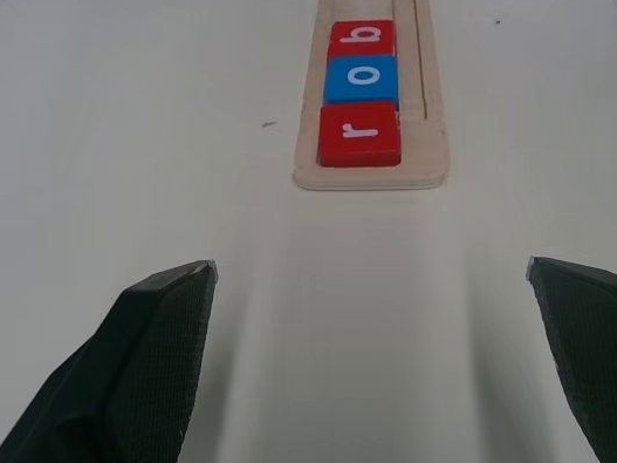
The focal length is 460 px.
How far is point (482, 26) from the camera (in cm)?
22.8
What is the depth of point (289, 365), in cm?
14.0
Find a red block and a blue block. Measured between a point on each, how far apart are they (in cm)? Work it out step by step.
Red block: pixel (360, 133), depth ~ 17.3 cm
Blue block: pixel (360, 77), depth ~ 19.4 cm
Offset in the image plane ~ 2.8 cm
Depth offset = 19.4 - 17.3 = 2.1 cm
Straight-line distance = sqrt(offset in the image plane**2 + depth offset**2) = sqrt(2.8**2 + 2.1**2) = 3.5 cm
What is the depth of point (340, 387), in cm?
13.5
